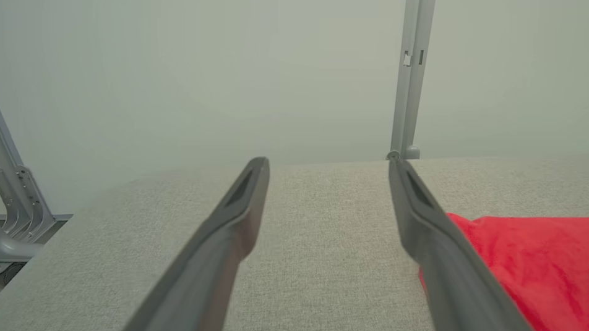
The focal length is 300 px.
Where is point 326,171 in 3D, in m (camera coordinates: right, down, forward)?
(0.051, 0.009, 0.479)

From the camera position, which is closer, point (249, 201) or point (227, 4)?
point (249, 201)

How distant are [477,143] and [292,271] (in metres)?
0.74

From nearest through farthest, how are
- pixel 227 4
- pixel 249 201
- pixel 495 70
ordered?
pixel 249 201, pixel 227 4, pixel 495 70

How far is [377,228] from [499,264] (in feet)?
0.41

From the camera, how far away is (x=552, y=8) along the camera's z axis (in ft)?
2.08

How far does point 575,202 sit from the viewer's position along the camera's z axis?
1.184ft

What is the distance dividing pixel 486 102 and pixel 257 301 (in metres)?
0.77

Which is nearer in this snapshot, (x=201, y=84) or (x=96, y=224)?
(x=96, y=224)

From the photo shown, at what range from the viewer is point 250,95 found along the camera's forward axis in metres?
0.73

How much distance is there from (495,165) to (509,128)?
1.393 feet

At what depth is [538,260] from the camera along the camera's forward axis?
25.1 centimetres

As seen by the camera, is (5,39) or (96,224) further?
(5,39)

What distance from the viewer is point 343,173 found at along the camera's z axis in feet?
1.53

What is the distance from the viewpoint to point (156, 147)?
0.80 metres

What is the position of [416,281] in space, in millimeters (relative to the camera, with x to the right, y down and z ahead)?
(114, 109, 280)

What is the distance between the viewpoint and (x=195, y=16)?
652 mm

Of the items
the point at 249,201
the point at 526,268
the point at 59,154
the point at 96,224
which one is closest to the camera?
the point at 249,201

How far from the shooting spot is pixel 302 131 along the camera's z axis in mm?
779

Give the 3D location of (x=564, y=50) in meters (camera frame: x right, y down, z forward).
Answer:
(0.679, -0.290, 0.678)

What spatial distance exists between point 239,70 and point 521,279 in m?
0.65

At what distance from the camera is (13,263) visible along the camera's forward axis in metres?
0.78

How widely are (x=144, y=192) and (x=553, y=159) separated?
0.67 metres
